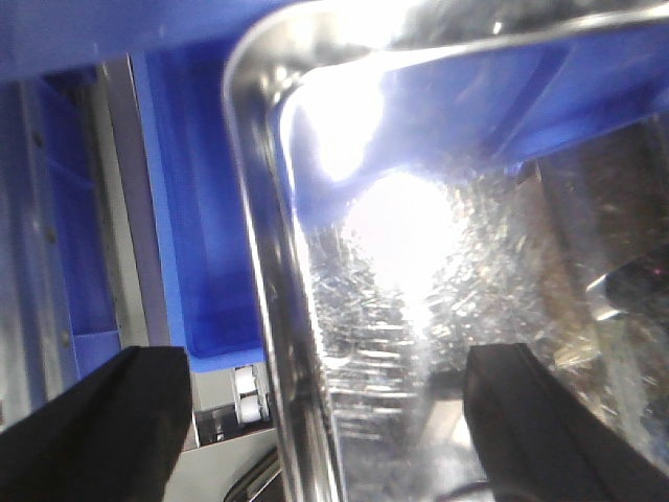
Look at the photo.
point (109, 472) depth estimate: 8.1 cm
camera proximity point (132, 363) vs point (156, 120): Point (132, 363)
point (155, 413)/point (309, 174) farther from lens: Point (309, 174)
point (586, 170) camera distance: 23.6 cm
